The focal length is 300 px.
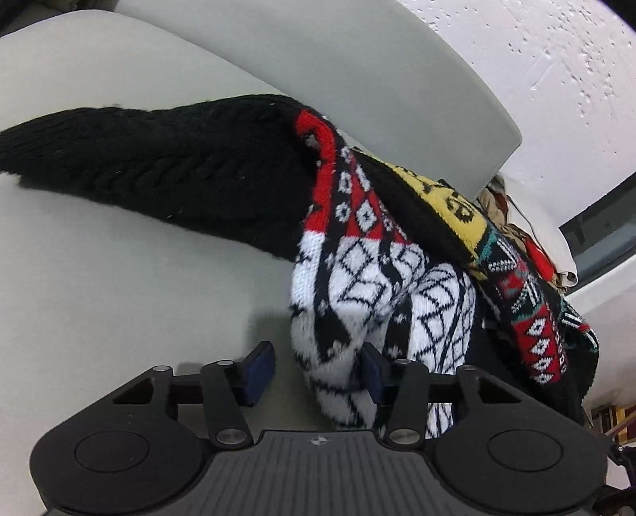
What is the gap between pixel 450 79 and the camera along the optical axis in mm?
377

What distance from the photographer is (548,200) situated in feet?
1.965

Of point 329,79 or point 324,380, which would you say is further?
point 329,79

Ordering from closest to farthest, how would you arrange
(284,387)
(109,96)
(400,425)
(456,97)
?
1. (400,425)
2. (284,387)
3. (109,96)
4. (456,97)

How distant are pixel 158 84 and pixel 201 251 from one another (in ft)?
0.727

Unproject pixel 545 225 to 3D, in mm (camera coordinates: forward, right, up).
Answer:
(437, 408, 106)

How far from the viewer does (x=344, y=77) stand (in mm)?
376

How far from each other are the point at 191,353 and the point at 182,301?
2.9cm

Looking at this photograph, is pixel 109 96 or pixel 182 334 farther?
pixel 109 96

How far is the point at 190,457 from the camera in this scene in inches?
2.02

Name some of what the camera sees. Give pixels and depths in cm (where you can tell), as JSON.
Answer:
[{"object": "knitted sweater", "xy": [358, 254]}, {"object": "pale sofa seat", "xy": [119, 278], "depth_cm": 13.1}, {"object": "sofa back cushion", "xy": [358, 79], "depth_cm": 37.9}]

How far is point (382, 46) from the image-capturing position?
0.350m

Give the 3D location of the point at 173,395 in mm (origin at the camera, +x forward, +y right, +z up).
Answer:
(84, -50, -37)

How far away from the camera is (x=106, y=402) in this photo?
0.213ft

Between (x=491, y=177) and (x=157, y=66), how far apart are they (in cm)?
55.6

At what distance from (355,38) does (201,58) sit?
9.11 inches

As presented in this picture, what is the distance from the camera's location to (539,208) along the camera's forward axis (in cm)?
45.3

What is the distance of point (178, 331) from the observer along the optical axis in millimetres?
138
